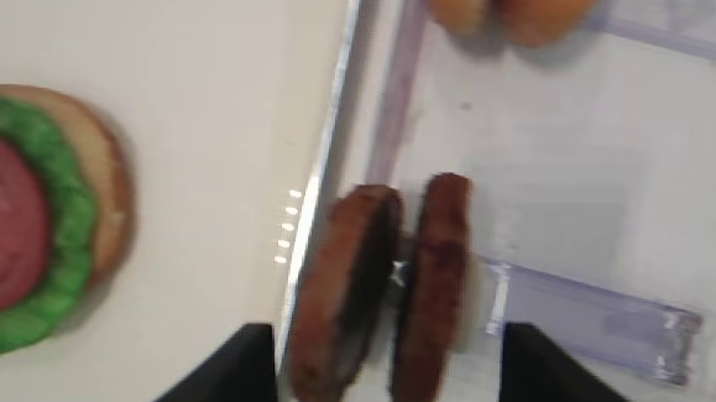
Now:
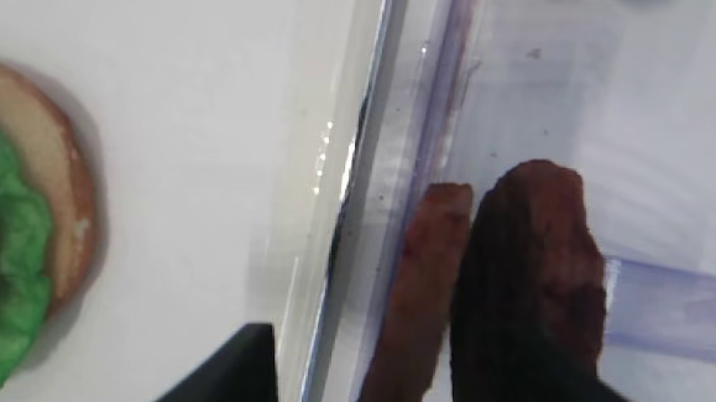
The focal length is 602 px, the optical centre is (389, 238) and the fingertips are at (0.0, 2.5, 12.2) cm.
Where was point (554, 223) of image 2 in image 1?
[438, 203]
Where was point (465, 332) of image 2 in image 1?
[410, 317]
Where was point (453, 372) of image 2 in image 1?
[396, 346]
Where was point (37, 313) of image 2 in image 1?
[80, 279]
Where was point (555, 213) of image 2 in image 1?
[441, 197]
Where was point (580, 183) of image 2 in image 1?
[466, 184]
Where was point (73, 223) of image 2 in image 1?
[111, 213]
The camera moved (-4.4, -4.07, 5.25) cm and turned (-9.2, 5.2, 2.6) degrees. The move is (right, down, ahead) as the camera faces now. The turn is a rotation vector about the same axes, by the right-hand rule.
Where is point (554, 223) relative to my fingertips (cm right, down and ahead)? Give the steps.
Match in image 1: (438, 203)
Lens distortion: small
Corrected for the turn = (438, 203) rotated by (9.2, -5.2, -2.6) degrees = (380, 103)
Disparity in x = 380 - 554 = -174 px
Pixels from centre = 380 - 389 = -9 px
Depth = (focal length · move right - pixels from centre · move ahead) / disparity = (602 · (-4.4) - (-9) · 5.25) / (-174) = (-2648.8 - (-47.25)) / (-174) = -2601.55 / (-174) = 15.0 cm
Right of the camera = (x - centre x) · depth / focal length = (554 - 389) · 15.0 / 602 = 4.1 cm
Down from the camera = (y - centre y) · depth / focal length = (223 - 238) · 15.0 / 602 = -0.4 cm
From the fingertips = (right, down, depth) - fingertips = (4.1, -0.4, 15.0) - (0.0, 2.5, 12.2) = (4.1, -2.9, 2.8) cm
Between the fingers? no
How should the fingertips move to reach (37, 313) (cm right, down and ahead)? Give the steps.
Match in image 1: (80, 279)
Lens distortion: small
Corrected for the turn = (80, 279) rotated by (9.2, -5.2, -2.6) degrees = (7, 198)
Disparity in y = 198 - 313 = -115 px
Pixels from centre = 198 - 238 = -40 px
Depth = (focal length · move down - pixels from centre · move ahead) / disparity = (602 · (-4.07) - (-40) · 5.25) / (-115) = (-2450.14 - (-210)) / (-115) = -2240.14 / (-115) = 19.5 cm
Right of the camera = (x - centre x) · depth / focal length = (37 - 389) · 19.5 / 602 = -11.4 cm
Down from the camera = (y - centre y) · depth / focal length = (313 - 238) · 19.5 / 602 = 2.4 cm
From the fingertips = (right, down, depth) - fingertips = (-11.4, 2.4, 19.5) - (0.0, 2.5, 12.2) = (-11.4, -0.1, 7.3) cm
Between the fingers? no
